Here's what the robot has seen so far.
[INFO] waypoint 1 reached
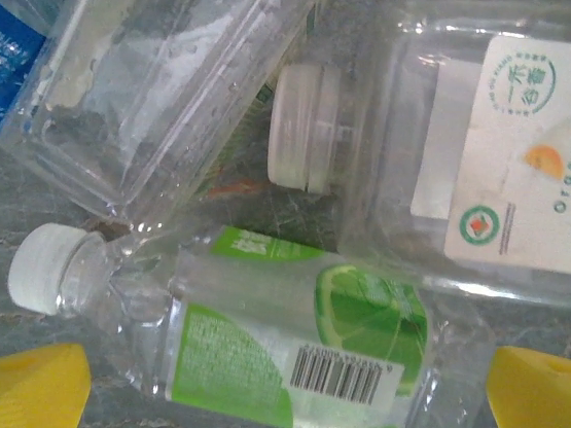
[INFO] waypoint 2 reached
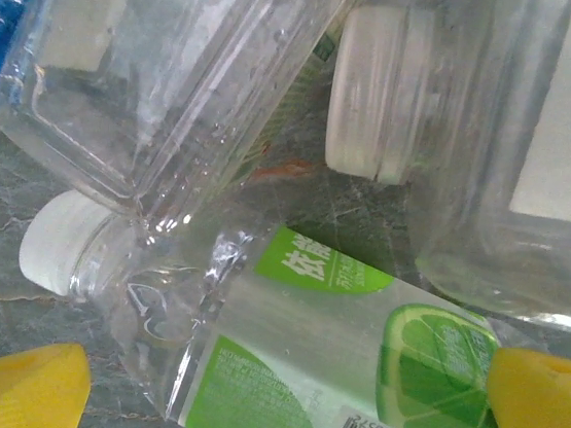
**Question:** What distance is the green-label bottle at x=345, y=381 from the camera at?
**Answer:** Around 90 millimeters

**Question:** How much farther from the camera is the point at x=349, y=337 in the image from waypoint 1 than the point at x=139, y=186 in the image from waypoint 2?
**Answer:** 33 millimeters

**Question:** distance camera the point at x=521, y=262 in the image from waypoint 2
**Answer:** Around 81 millimeters

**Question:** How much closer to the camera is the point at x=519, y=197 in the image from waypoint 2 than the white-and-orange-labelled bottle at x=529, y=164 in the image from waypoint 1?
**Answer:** 31 millimeters

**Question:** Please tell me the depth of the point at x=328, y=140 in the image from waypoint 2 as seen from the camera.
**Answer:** Around 92 millimeters

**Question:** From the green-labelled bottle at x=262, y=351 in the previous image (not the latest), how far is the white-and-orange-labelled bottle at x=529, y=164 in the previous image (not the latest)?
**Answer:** Around 92 millimeters

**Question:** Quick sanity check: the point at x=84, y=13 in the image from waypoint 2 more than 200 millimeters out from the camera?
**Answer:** No

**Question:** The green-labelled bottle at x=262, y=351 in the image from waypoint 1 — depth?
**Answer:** Around 119 millimeters

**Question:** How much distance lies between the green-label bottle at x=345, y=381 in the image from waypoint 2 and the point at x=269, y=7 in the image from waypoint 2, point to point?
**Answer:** Around 80 millimeters

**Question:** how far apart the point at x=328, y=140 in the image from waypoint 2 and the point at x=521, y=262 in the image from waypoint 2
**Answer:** Around 48 millimeters

